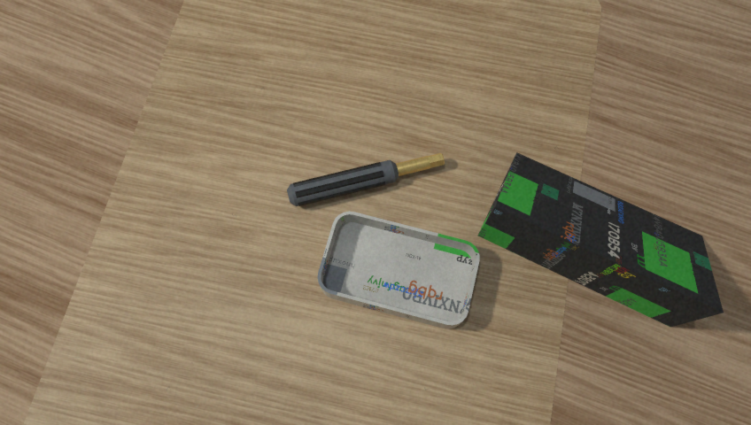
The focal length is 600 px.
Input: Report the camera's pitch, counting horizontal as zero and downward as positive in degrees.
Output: 72°
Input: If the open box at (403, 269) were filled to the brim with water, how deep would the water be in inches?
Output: 0.6 inches
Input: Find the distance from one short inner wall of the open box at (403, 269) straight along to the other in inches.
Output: 3.5 inches
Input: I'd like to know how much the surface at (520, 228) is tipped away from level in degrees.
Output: 90°
